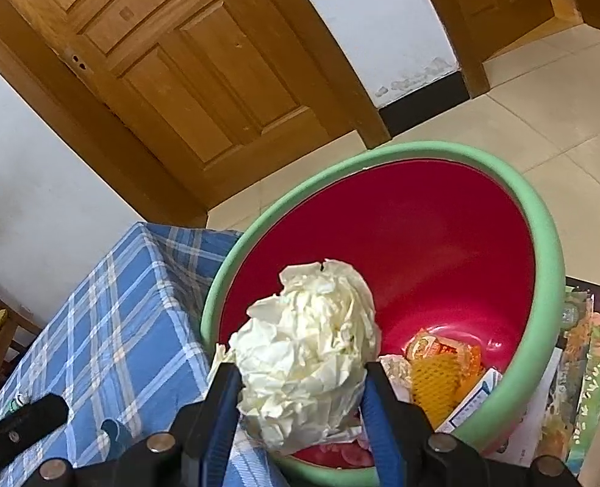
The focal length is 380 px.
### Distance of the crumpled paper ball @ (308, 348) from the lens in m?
0.104

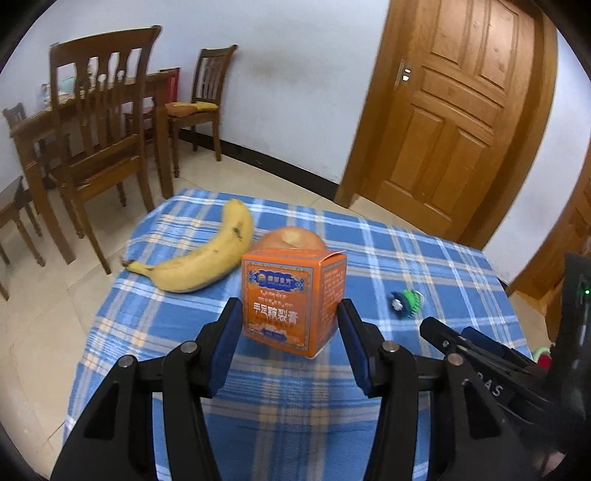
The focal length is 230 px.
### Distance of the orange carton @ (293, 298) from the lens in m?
0.101

